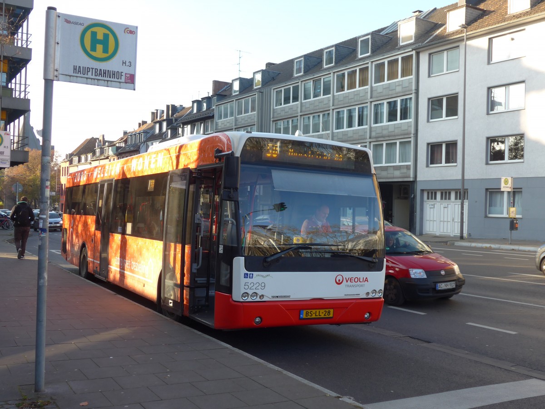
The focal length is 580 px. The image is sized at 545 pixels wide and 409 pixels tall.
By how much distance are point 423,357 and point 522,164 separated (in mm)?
29043

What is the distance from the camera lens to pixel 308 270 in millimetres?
7281

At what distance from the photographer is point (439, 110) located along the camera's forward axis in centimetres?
3847

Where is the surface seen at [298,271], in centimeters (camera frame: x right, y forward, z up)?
(32, 722, -83)

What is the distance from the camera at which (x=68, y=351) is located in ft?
21.4

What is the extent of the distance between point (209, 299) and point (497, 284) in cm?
858

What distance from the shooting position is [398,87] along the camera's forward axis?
41.5m

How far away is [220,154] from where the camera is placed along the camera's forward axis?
24.2 ft

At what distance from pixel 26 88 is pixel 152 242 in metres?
24.4

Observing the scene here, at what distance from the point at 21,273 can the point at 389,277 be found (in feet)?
28.9

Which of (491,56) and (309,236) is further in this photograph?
(491,56)

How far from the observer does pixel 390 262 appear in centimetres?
1145

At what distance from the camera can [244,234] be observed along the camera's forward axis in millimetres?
7004

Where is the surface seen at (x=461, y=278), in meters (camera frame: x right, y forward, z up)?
(3.69, 11.37, -1.44)

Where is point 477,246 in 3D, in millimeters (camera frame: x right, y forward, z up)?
(10636, 30219, -2160)

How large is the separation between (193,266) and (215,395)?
317 cm

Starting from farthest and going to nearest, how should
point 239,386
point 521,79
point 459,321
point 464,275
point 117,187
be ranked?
point 521,79 > point 464,275 > point 117,187 > point 459,321 > point 239,386

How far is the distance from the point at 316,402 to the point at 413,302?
712 cm

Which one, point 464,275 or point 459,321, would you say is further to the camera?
point 464,275

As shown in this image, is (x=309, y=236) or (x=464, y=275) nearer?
(x=309, y=236)

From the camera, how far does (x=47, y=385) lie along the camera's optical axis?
5262 mm

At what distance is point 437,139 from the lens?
126 feet

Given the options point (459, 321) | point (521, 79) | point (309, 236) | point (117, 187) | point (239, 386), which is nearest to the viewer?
point (239, 386)
